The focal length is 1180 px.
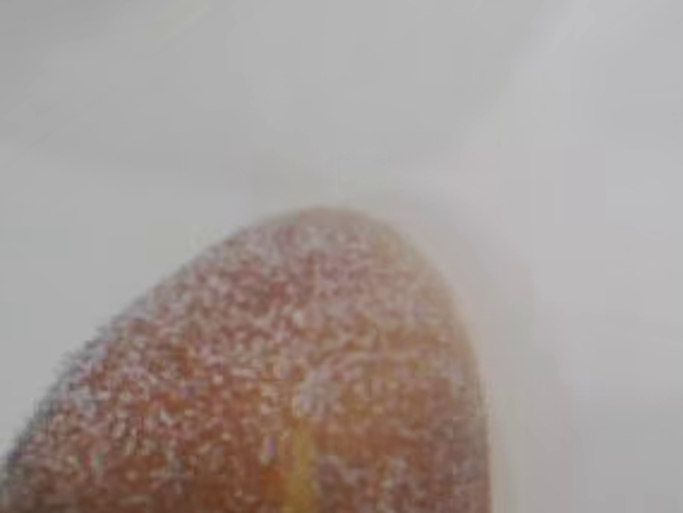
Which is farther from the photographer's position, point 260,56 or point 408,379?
point 260,56

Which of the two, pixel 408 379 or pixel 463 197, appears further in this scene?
pixel 463 197

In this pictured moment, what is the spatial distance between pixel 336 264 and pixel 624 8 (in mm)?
63

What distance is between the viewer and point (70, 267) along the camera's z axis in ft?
0.623

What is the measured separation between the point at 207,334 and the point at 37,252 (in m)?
0.070

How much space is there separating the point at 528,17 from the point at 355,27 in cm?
2.6

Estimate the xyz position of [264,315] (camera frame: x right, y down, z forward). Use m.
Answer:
(-0.009, 0.007, 0.134)

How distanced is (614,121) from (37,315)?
9.5 centimetres

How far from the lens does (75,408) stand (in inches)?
5.03

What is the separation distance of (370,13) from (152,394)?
0.082 meters

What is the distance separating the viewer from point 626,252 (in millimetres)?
171

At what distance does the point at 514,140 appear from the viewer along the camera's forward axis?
177 mm

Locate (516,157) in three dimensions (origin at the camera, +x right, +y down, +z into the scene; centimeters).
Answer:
(2.6, -1.5, 17.6)

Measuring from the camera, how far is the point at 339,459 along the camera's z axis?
0.407 feet

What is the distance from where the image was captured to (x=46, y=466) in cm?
12.4

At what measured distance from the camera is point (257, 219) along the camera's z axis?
0.184 m

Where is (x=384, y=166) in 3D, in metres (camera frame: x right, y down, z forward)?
(0.007, -0.014, 0.180)

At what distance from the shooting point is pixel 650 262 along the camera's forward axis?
170mm

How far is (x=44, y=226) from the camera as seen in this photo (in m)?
0.192

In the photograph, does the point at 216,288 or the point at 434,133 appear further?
the point at 434,133
